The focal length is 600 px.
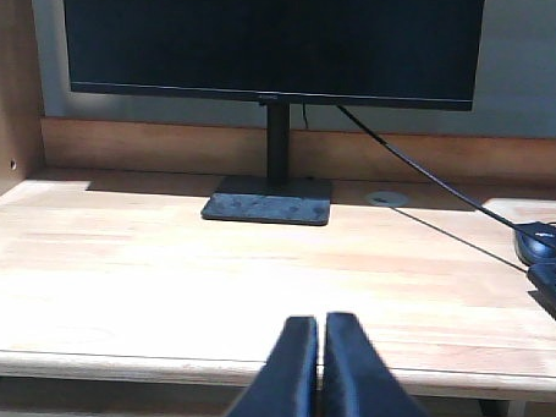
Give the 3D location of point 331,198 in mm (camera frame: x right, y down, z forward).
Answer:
(82, -15, 915)

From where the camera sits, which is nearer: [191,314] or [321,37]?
[191,314]

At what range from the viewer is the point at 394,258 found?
73.2 cm

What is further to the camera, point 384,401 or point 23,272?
point 23,272

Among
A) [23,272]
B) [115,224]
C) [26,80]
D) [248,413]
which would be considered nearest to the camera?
[248,413]

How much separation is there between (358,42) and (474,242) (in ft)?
1.020

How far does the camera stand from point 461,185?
993 millimetres

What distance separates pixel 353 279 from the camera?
2.220 feet

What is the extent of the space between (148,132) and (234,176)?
158 mm

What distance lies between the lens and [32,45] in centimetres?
97.5

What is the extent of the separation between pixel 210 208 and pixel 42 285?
262 mm

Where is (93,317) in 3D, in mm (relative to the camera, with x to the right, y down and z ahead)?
(-176, 104, 597)

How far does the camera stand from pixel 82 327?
581 millimetres

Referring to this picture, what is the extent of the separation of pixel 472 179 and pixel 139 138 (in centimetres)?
55.5

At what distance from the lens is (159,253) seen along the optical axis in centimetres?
72.5

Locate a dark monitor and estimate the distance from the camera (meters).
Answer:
(276, 12), 0.807 meters

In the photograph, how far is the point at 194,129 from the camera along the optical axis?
995mm

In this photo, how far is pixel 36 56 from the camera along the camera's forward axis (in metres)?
0.986
